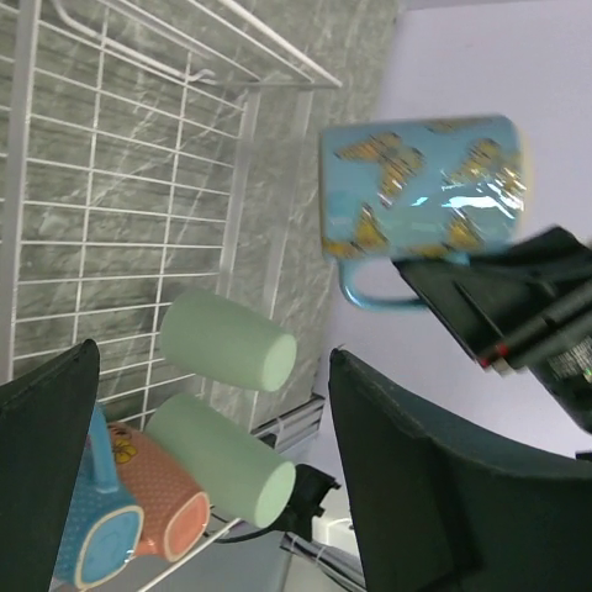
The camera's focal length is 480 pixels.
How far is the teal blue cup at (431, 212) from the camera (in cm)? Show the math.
Real size ≈ 11.1 cm
Edges: (321, 218), (525, 208)
Size in the image = √((525 − 321)² + (218 − 208)²) = 204 px
Depth = focal length × real size ÷ size in the image = 480 × 11.1 ÷ 204 = 26.1 cm
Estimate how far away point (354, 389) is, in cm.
12.0
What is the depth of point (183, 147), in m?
0.462
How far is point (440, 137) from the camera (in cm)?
27.3
